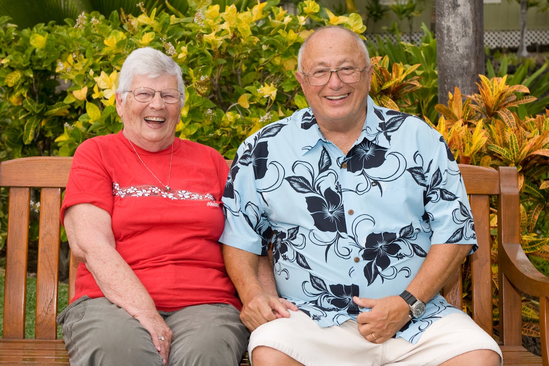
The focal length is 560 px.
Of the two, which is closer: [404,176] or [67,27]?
[404,176]

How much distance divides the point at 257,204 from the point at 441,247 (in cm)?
83

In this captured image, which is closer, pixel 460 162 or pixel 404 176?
pixel 404 176

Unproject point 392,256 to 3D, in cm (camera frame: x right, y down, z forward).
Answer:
(51, 31, 241)

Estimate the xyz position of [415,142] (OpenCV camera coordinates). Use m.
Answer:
(0.62, -0.18, 2.47)

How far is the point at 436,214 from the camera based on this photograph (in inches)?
95.5

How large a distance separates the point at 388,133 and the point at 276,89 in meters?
0.93

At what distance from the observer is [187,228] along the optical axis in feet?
8.19

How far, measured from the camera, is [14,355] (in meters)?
2.40

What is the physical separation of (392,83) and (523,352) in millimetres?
1690

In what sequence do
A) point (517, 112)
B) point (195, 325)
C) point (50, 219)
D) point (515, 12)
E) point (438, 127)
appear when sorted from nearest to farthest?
1. point (195, 325)
2. point (50, 219)
3. point (438, 127)
4. point (517, 112)
5. point (515, 12)

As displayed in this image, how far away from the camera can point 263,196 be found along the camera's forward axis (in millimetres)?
2521

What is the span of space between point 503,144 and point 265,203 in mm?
1564

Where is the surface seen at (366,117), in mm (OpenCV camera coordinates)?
(429, -307, 2605)

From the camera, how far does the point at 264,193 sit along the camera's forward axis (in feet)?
8.25

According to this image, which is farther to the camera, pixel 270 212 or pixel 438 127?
pixel 438 127

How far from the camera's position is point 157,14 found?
4.66m

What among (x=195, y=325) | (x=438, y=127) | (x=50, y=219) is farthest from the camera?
(x=438, y=127)

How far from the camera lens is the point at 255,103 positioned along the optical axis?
3461 mm

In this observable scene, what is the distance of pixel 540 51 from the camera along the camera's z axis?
39.3 ft

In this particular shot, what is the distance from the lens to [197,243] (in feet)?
8.21

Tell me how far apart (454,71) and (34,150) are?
2942 mm

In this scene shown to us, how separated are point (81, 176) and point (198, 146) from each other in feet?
2.04
